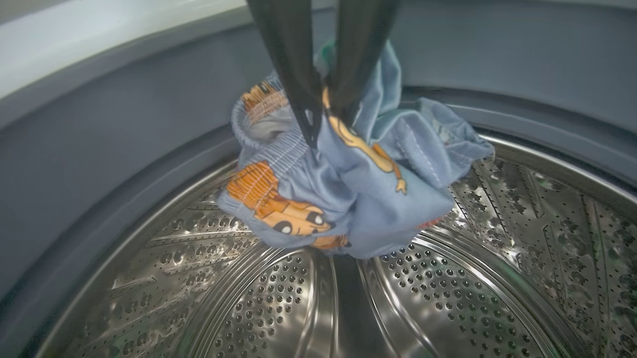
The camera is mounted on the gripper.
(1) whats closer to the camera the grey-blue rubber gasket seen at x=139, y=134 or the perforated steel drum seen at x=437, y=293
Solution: grey-blue rubber gasket
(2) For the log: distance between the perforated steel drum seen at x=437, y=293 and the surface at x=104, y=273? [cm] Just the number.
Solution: 36.9
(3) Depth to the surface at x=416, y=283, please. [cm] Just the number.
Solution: 35.3
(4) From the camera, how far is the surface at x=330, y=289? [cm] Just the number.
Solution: 35.1
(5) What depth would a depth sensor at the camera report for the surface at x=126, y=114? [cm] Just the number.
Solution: 11.5
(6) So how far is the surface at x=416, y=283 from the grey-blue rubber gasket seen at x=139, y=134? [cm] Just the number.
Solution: 36.8
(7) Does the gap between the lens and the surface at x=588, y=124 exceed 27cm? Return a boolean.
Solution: False
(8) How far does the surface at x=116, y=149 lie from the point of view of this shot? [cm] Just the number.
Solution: 11.8
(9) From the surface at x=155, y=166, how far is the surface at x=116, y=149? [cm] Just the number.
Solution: 2.1
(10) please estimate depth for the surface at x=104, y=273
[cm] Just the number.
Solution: 13.0
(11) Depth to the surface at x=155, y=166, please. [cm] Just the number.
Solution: 13.7
